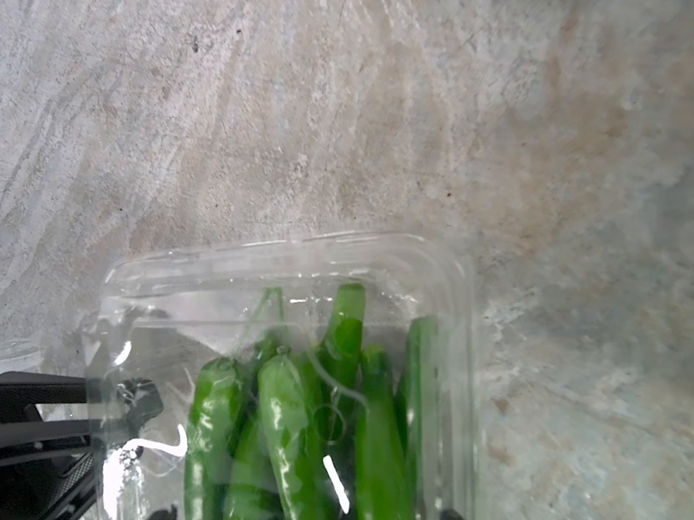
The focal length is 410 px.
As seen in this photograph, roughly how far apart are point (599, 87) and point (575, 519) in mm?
132

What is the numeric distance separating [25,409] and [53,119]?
0.175 meters

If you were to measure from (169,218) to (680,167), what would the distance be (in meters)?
0.211

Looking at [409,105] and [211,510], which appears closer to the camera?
[211,510]

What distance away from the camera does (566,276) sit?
142 mm

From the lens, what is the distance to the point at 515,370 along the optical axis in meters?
0.147

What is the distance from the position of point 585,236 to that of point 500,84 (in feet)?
0.185

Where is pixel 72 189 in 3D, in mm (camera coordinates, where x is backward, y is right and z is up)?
(-249, -173, 41)

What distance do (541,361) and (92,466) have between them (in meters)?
0.180

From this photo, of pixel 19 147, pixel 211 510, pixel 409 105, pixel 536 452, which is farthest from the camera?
pixel 19 147

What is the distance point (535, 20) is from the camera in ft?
0.485

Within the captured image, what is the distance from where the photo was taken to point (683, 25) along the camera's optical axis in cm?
13.3

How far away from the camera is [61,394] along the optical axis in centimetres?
17.7

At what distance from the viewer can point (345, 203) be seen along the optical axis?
0.571ft

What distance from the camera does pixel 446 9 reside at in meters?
0.160

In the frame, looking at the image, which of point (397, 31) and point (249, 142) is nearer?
point (397, 31)

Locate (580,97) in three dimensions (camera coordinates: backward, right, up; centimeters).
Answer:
(-14.2, 7.4, 4.8)

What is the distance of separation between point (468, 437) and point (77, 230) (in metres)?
0.248

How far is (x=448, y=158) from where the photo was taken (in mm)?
158

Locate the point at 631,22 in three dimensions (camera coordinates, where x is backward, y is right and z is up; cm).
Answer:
(-13.8, 8.5, 6.6)

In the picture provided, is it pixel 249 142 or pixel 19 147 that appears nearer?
pixel 249 142

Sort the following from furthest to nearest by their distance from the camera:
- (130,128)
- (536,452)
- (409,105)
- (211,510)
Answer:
(130,128), (409,105), (536,452), (211,510)

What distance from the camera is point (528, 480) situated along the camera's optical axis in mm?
144
